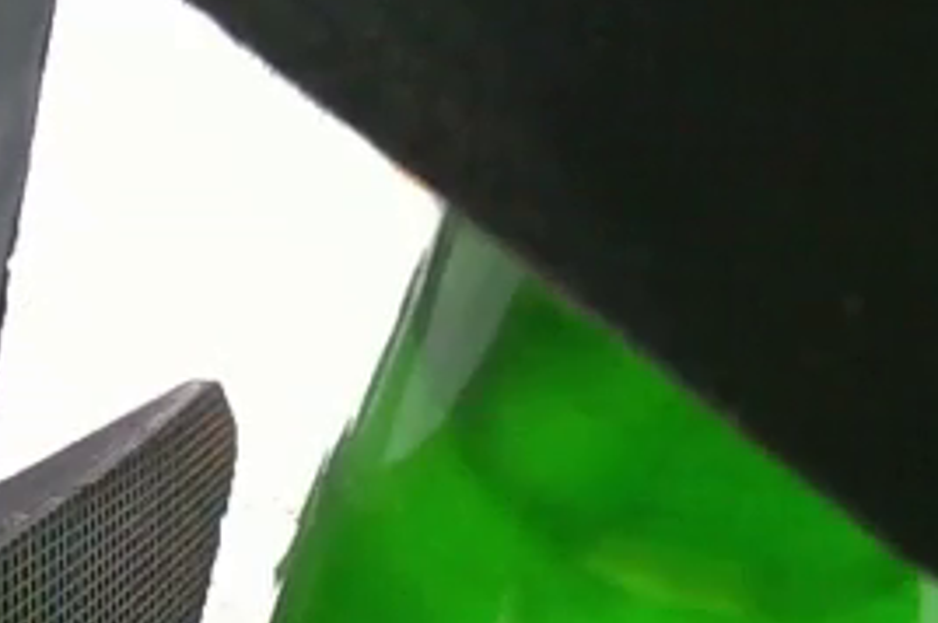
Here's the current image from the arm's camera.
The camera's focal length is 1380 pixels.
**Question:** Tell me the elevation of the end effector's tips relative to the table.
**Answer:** I'd estimate 15.8 centimetres.

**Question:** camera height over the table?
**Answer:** The camera is at 29.9 centimetres.

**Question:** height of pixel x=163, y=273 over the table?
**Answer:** It's 0.0 centimetres up.

